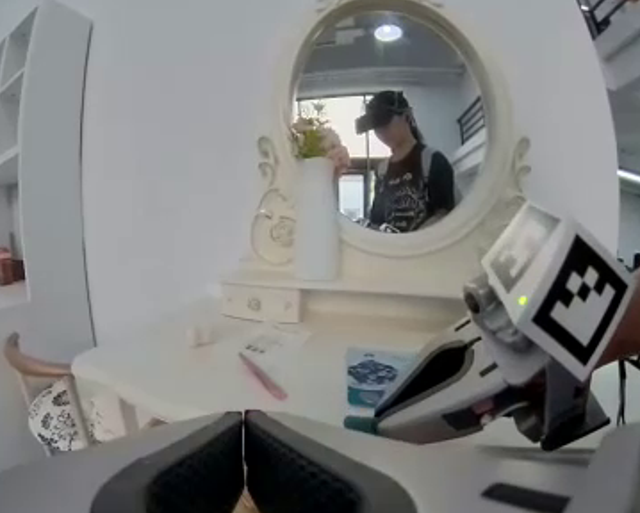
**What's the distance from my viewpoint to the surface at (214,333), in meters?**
0.440 m

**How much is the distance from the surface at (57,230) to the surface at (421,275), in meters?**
1.125 m

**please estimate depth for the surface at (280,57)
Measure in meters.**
0.588 m

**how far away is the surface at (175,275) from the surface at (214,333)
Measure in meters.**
0.373 m

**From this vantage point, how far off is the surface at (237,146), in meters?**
0.650 m

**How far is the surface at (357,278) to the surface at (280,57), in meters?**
0.555 m

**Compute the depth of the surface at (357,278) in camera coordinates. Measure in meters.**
0.591 m

